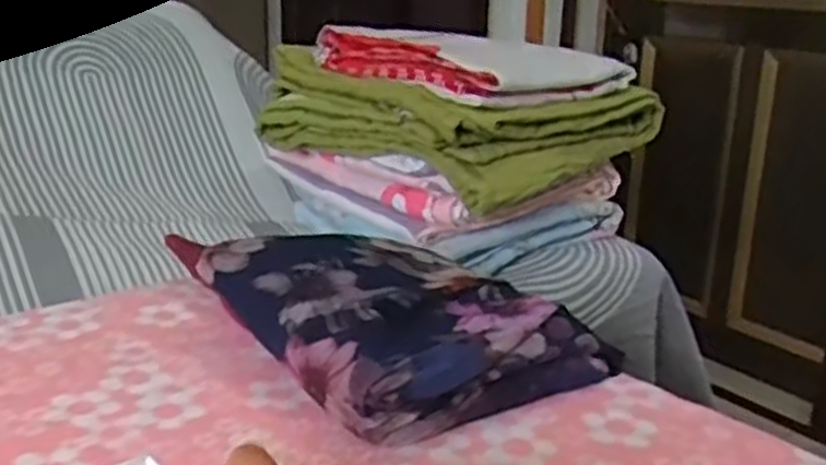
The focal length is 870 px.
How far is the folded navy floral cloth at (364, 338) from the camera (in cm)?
60.8
